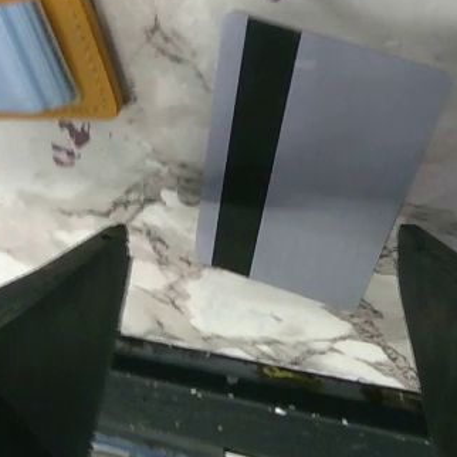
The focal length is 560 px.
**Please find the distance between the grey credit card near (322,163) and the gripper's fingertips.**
2.6 cm away.

